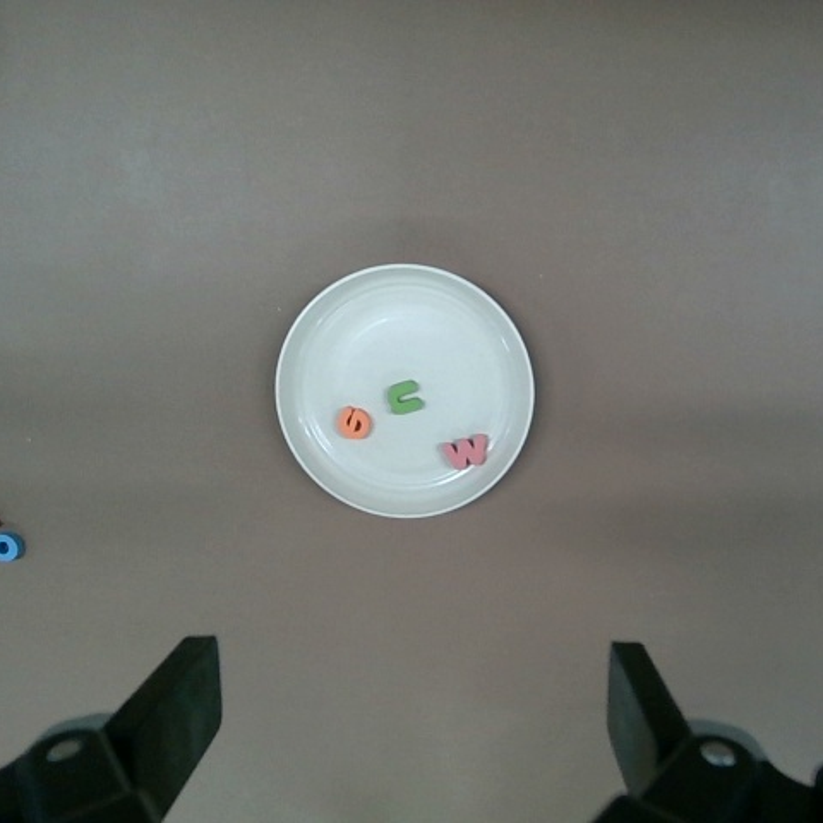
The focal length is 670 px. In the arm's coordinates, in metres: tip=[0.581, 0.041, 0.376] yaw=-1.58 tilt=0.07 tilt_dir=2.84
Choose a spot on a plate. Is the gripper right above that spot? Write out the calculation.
Plate: pixel (393, 324)
Going straight down, the gripper lands at: (454, 405)
Gap right in the picture ≈ -0.047 m
Gap up in the picture ≈ 0.065 m
Picture right, in the arm's axes = (cos(yaw), sin(yaw)) = (cos(-1.58), sin(-1.58)) = (-0.009, -1.000)
Picture up, in the arm's axes = (-sin(yaw), cos(yaw)) = (1.000, -0.009)
Move = gap right · picture right + gap up · picture up = -0.047 · (-0.009, -1.000) + 0.065 · (1.000, -0.009) = (0.065, 0.046) m
New position = tip + move = (0.581, 0.041) + (0.065, 0.046) = (0.646, 0.087) m
Length of the move = √(0.065² + 0.046²) = 0.080 m
Lined up (within 0.02 m)? 0.080 ≥ 0.02, so no
